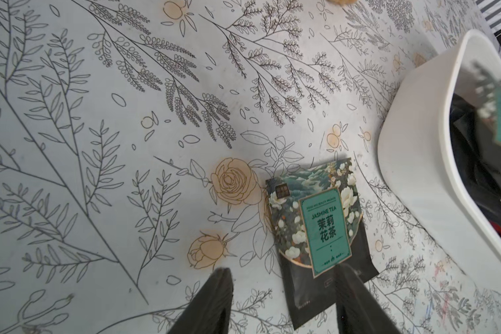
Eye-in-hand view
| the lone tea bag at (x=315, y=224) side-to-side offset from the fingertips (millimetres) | right: 26 |
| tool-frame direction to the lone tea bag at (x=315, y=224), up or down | down |
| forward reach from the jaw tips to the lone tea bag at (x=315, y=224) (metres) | 0.054 |
